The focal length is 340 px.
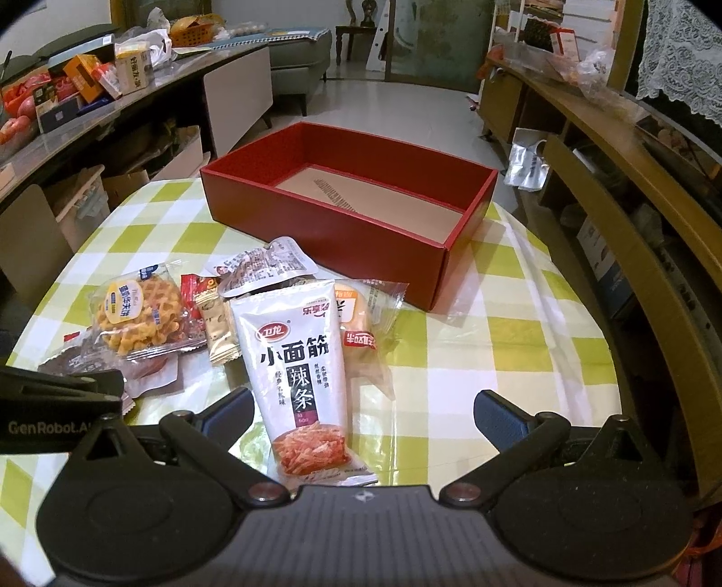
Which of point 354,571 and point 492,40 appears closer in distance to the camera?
point 354,571

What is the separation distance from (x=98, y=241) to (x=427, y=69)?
236.6cm

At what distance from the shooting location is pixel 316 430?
180 mm

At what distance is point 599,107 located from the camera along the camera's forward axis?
57.6 cm

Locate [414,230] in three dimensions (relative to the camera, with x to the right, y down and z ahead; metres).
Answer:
(0.053, -0.087, 0.347)

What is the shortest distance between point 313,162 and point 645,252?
466 mm

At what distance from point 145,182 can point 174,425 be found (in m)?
0.66

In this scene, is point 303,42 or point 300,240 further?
point 303,42

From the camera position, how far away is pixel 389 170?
38.8 cm

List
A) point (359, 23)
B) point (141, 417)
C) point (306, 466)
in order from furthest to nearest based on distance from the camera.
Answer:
point (359, 23)
point (141, 417)
point (306, 466)

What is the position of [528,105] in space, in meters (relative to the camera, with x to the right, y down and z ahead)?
(0.508, -0.636, 0.797)

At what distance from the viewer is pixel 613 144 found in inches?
13.47

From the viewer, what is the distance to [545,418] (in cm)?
8.2

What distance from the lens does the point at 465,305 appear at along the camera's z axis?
0.28 metres

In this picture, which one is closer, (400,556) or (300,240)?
(400,556)

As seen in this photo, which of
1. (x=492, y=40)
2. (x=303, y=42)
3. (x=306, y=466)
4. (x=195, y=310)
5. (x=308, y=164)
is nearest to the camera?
(x=306, y=466)

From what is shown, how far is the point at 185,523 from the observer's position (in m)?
0.04

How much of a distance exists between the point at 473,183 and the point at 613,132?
367mm

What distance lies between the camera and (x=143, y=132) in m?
0.57

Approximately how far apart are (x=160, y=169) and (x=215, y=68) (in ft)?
1.04

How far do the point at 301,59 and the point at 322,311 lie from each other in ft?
4.48

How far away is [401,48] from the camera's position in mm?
1817

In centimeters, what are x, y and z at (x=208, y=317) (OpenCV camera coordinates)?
(-11.4, 0.4, 22.8)
